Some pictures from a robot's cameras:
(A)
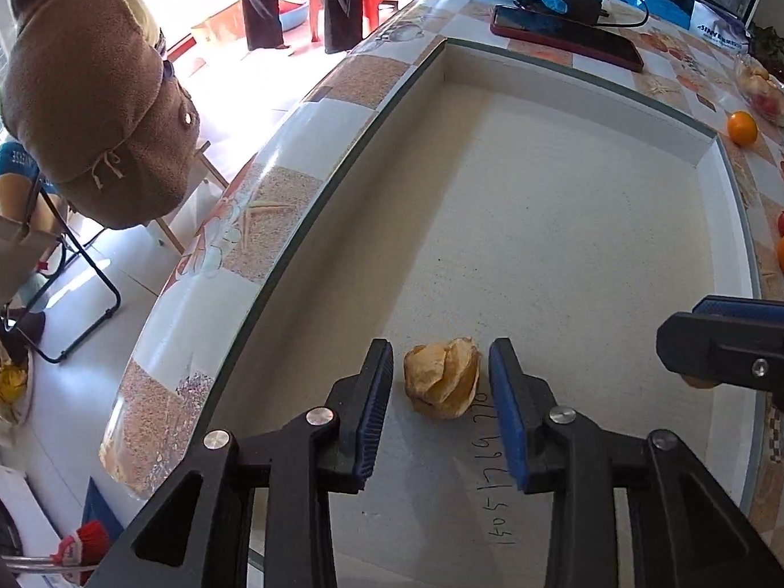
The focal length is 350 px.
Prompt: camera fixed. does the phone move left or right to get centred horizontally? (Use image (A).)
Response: left

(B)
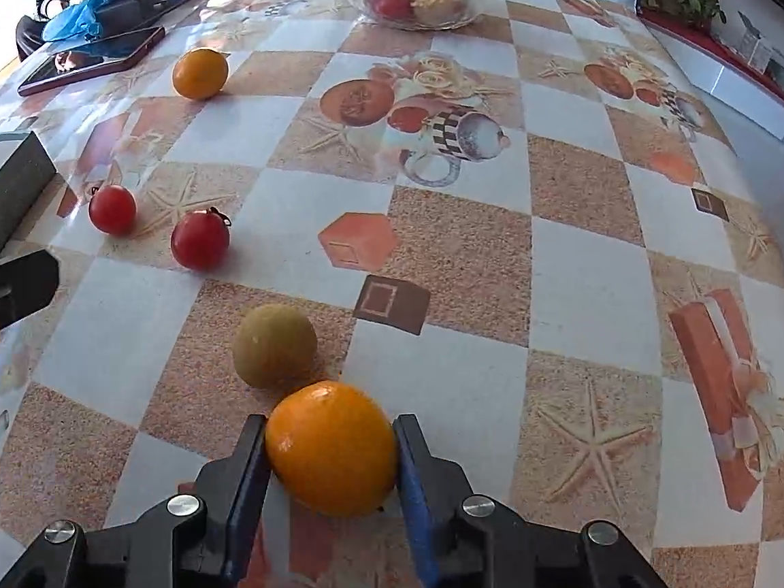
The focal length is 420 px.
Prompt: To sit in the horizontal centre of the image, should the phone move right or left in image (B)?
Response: right

